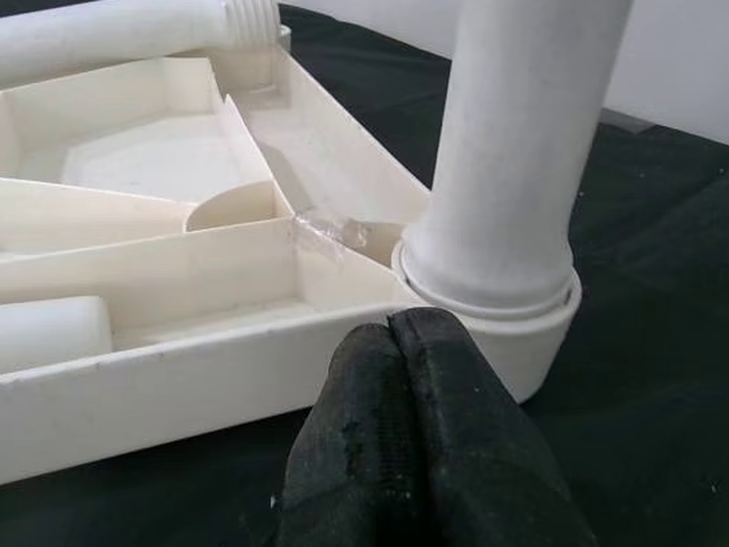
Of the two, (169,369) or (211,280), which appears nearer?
(169,369)

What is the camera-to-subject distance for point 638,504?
15.1 cm

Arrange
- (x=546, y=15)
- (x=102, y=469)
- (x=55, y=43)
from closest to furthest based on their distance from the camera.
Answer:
1. (x=546, y=15)
2. (x=102, y=469)
3. (x=55, y=43)

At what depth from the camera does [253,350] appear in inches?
5.56

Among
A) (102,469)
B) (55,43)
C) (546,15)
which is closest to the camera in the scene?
(546,15)

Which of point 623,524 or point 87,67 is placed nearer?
point 623,524

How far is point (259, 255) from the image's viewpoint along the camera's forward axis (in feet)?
0.632

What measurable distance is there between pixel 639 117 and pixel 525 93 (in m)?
0.324

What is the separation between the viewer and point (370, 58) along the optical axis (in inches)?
18.26

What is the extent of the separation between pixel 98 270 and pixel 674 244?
257 mm

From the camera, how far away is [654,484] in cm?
15.7

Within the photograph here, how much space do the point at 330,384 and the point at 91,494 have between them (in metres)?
0.109

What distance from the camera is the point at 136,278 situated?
181 millimetres

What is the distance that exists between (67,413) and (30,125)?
0.801 feet

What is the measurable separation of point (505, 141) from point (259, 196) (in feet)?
0.339

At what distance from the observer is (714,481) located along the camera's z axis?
6.27 inches

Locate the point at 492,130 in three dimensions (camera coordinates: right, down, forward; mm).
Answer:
(31, -34, 132)

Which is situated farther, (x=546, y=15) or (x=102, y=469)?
(x=102, y=469)

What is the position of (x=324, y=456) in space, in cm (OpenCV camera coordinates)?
(-0.5, 2.1, 6.4)

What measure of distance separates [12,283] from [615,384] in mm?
199

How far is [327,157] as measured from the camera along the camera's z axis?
0.309 metres

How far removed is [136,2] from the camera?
0.352 metres

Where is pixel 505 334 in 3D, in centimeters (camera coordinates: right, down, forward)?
(3.9, 1.7, 15.3)
